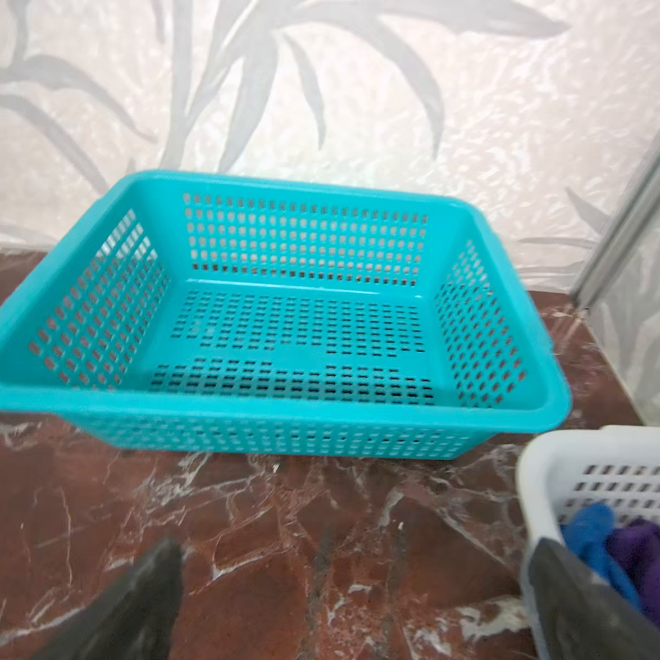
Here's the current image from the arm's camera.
To reach the blue towel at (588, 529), the hand has to go right.
